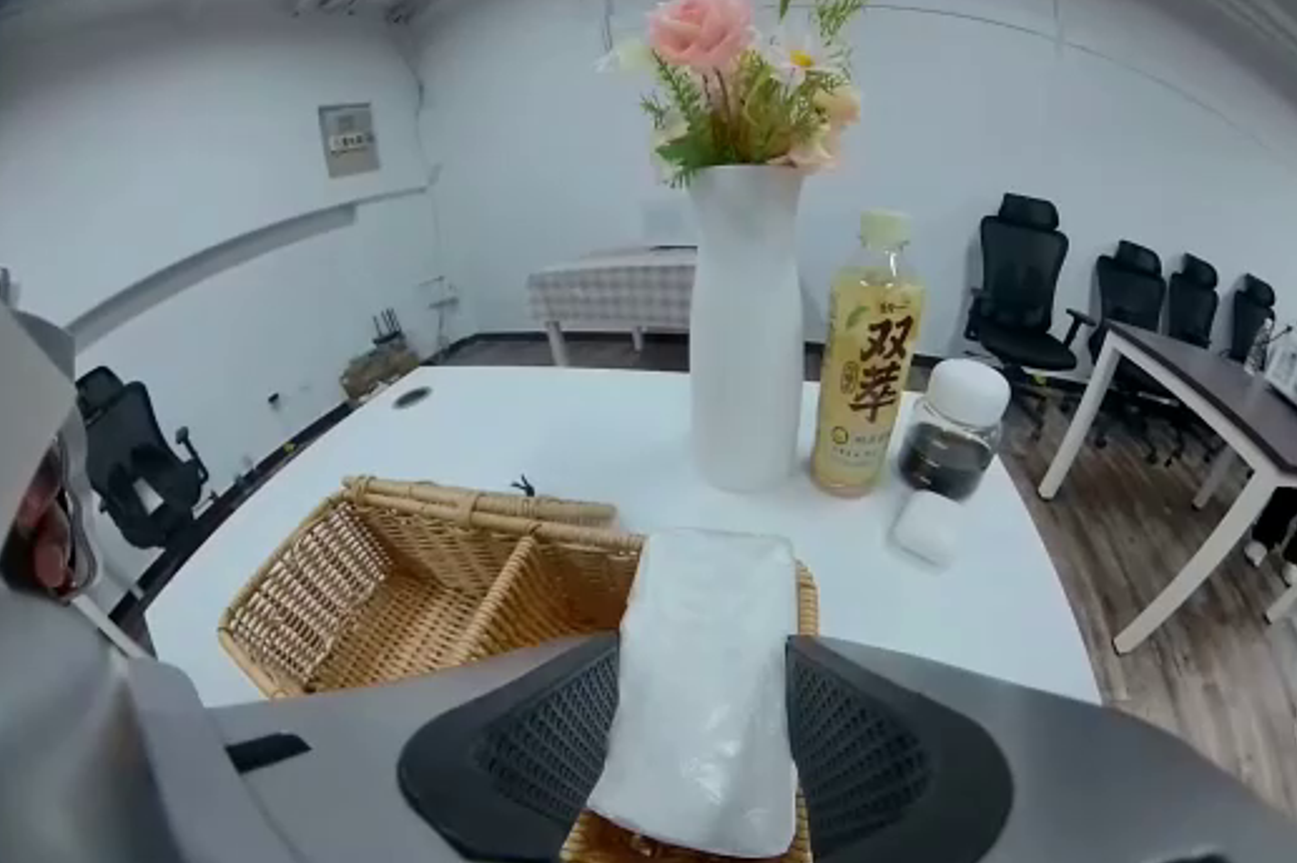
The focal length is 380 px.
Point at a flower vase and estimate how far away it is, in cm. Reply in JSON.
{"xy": [748, 319], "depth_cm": 24.1}
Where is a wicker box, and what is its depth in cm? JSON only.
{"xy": [372, 555], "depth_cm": 22.5}
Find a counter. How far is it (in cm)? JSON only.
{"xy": [548, 432], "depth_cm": 40.6}
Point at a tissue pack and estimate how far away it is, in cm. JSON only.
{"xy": [713, 580], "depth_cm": 11.9}
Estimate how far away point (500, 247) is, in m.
2.51
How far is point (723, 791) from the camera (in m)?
0.09
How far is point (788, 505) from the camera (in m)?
0.30
